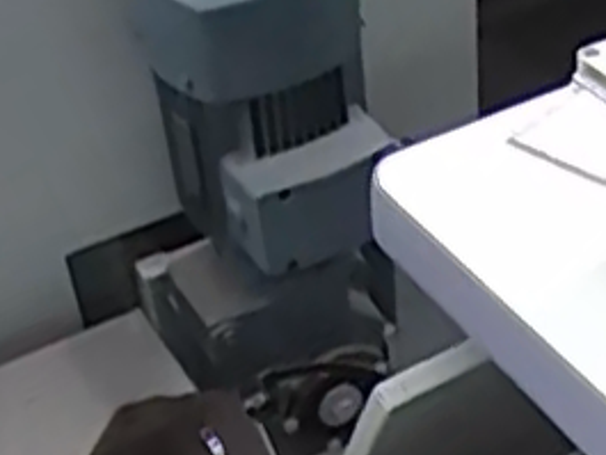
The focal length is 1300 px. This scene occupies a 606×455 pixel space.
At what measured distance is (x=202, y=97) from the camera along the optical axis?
916mm

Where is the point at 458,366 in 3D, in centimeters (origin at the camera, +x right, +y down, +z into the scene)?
(9.1, 8.2, 76.0)

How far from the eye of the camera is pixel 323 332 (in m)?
1.10

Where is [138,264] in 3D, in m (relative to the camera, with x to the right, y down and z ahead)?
(-0.143, 0.032, 1.128)

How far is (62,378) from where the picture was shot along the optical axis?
3.214 feet

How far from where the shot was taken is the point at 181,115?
97.5 cm

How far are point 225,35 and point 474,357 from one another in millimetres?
286

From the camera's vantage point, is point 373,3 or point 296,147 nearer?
point 296,147

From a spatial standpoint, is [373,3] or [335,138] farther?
[373,3]

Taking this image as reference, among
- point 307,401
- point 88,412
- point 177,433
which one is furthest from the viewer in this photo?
point 307,401

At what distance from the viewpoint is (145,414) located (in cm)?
87.3

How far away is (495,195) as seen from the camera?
0.78 m

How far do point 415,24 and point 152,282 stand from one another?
1.099ft

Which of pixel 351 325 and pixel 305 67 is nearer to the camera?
pixel 305 67

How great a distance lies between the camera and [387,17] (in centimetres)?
117.3

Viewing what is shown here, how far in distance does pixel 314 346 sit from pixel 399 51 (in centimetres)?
28.5

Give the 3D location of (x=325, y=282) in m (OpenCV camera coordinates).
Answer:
(0.018, 0.043, 1.028)

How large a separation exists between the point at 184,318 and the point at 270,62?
10.30 inches

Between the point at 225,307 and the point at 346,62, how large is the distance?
0.692ft

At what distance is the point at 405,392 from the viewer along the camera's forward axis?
2.450 feet

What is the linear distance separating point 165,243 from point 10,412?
0.23 metres

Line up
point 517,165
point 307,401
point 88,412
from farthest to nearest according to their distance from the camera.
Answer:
point 307,401, point 88,412, point 517,165

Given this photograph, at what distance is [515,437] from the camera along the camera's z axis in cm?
112.0
